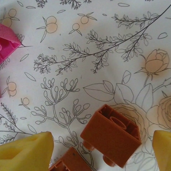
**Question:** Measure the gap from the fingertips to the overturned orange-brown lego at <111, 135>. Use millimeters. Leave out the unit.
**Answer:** 15

